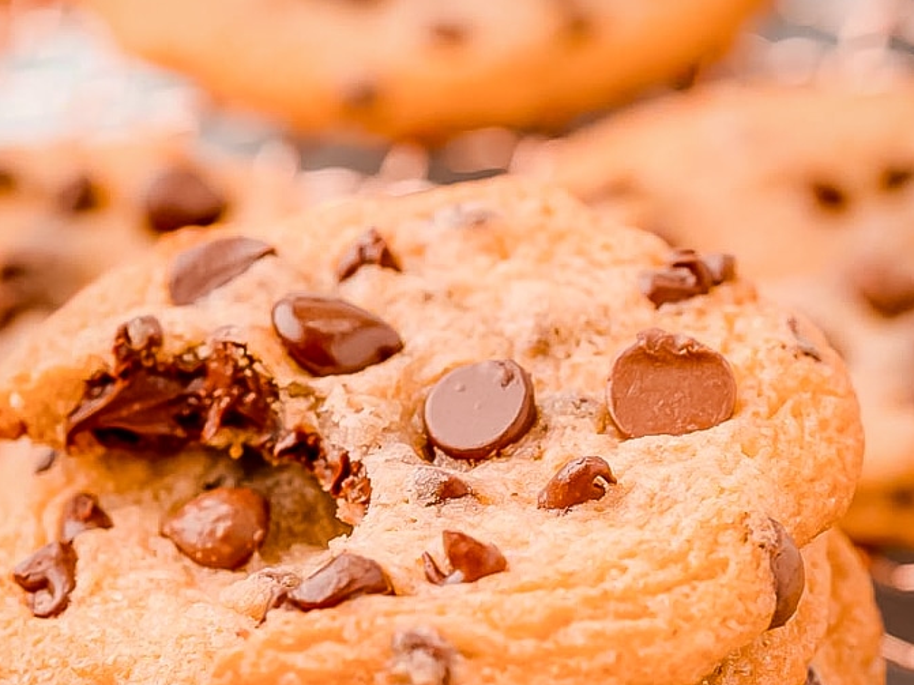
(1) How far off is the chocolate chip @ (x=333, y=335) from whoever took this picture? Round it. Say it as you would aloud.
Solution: twenty-four centimetres
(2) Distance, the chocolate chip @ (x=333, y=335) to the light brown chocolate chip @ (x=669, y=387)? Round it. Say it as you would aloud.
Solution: three centimetres
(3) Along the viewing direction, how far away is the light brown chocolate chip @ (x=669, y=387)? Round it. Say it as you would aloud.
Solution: twenty-four centimetres
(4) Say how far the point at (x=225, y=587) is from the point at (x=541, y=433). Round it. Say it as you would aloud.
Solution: three centimetres
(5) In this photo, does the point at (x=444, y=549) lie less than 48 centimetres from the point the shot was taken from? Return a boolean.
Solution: true
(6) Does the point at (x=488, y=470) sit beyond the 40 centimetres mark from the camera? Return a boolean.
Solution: false
